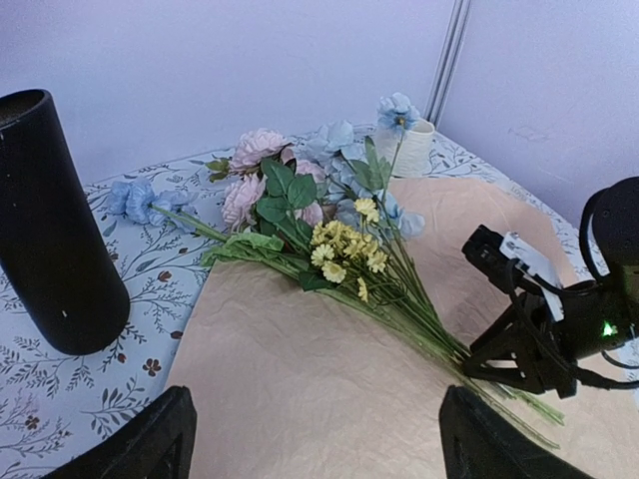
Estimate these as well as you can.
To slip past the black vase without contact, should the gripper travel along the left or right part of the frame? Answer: right
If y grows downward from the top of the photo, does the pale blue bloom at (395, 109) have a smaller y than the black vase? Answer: yes
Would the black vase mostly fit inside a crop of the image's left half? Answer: yes
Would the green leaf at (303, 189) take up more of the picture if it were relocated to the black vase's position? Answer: yes
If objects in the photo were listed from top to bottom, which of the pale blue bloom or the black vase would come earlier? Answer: the pale blue bloom
